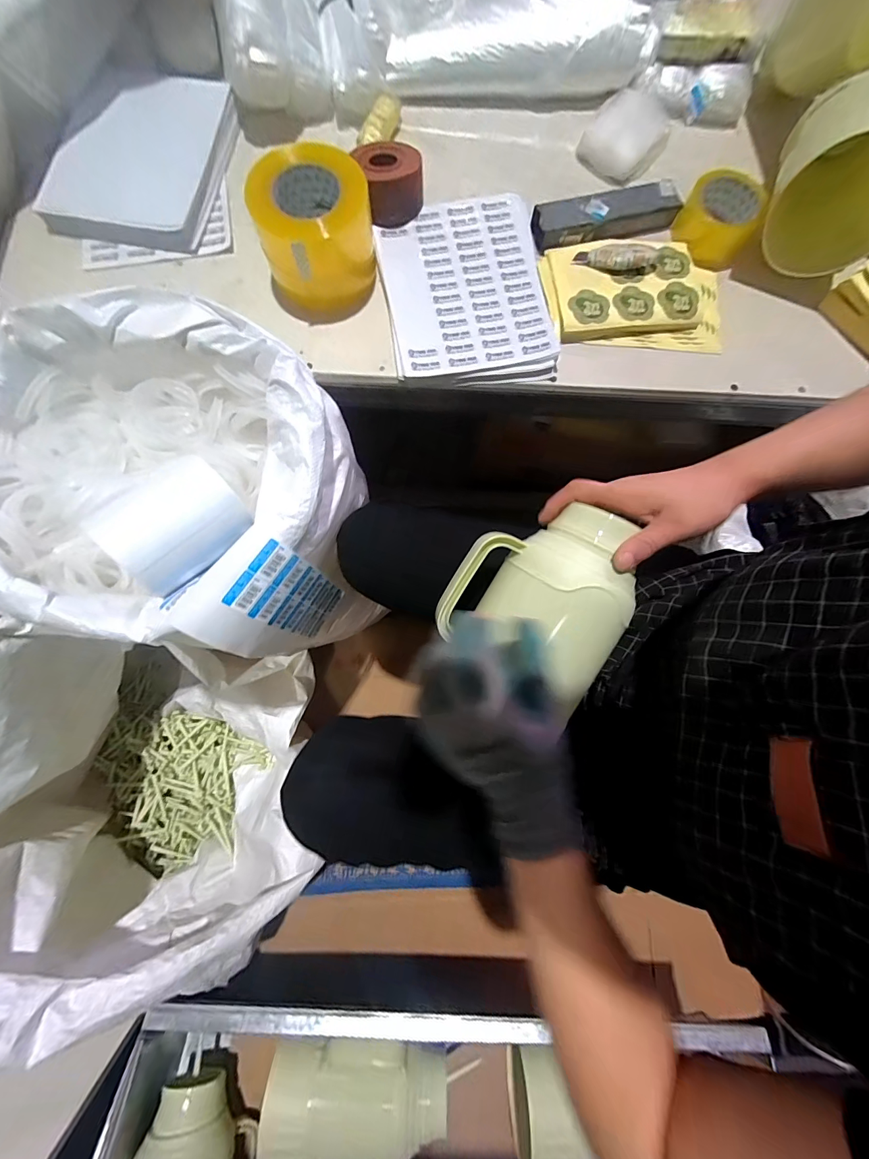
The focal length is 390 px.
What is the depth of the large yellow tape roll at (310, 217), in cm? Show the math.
Endpoints: (310, 140), (310, 312)
Physical span ≈ 20.8 cm
Apparent span = 312 − 140 = 172 px
Depth = focal length × physical span / apparent span = 390 × 20.8 / 172 = 47.2 cm
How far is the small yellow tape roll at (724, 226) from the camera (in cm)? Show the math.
Endpoints: (751, 177), (695, 265)
Physical span ≈ 14.1 cm
Apparent span = √((751 − 695)² + (265 − 177)²) = 104 px
Depth = focal length × physical span / apparent span = 390 × 14.1 / 104 = 52.9 cm
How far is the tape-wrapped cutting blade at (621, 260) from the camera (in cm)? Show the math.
Endpoints: (573, 259), (658, 259)
Physical span ≈ 11.2 cm
Apparent span = 658 − 573 = 85 px
Depth = focal length × physical span / apparent span = 390 × 11.2 / 85 = 51.4 cm
